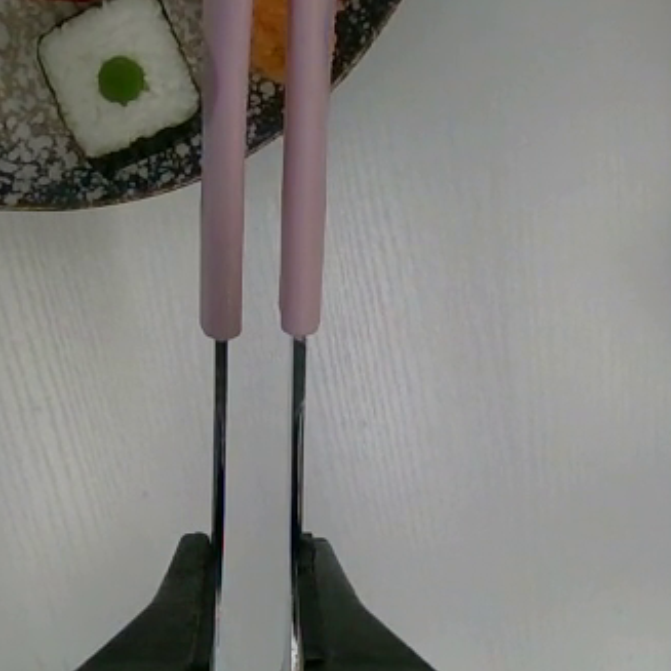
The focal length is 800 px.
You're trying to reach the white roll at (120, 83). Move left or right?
Left, as far as I can tell.
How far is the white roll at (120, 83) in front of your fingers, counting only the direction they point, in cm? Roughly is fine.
Approx. 16 centimeters.
